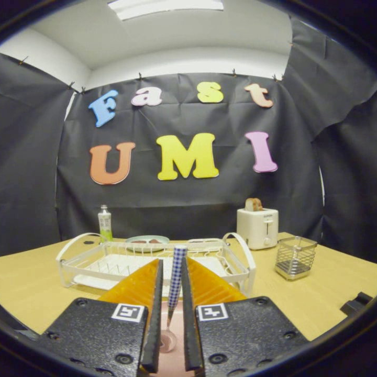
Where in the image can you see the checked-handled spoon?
(175, 278)

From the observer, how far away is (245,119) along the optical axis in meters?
1.015

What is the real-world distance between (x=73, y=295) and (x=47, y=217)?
0.830m

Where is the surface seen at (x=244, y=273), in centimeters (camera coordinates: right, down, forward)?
(9.9, 16.4, 23.9)

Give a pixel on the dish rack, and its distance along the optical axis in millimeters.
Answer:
(131, 265), 414 millimeters

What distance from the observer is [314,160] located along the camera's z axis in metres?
0.904

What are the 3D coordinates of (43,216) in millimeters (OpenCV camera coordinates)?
(-863, 185, 714)

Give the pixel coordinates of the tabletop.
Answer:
(22,283)

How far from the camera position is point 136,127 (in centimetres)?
99.0

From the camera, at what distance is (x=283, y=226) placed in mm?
881

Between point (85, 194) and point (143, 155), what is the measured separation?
0.455 meters

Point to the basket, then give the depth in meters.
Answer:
(295, 256), 0.298 meters

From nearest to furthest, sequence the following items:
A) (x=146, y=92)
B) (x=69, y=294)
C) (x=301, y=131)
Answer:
1. (x=69, y=294)
2. (x=301, y=131)
3. (x=146, y=92)

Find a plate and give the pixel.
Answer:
(146, 240)

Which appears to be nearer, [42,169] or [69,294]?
[69,294]

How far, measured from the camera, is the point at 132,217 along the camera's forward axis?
0.898 metres

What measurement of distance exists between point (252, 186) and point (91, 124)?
46.22 inches

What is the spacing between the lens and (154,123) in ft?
3.269

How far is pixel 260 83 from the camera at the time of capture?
3.428ft

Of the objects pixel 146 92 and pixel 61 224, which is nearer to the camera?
pixel 61 224

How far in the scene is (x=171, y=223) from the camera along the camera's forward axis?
2.945 ft

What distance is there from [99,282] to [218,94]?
52.98 inches
